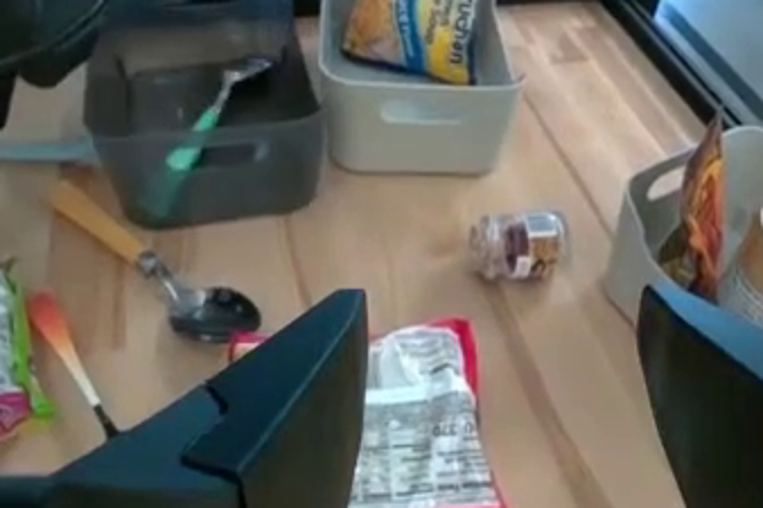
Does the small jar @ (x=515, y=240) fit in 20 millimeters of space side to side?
No
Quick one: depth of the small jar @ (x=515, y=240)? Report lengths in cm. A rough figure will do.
44 centimeters
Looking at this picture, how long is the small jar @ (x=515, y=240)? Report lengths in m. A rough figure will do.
0.06 meters
